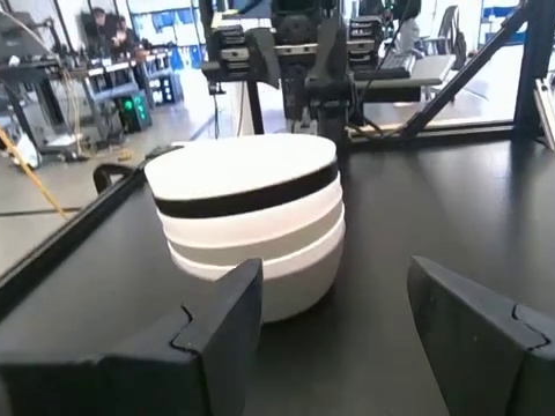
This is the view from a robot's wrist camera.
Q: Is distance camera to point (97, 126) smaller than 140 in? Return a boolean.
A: false
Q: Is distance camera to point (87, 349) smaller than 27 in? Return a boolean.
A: true
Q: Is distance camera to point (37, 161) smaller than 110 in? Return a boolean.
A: false
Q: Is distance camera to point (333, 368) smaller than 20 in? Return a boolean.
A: true
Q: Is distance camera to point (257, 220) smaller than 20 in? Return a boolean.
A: true
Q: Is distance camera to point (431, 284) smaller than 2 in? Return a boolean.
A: false
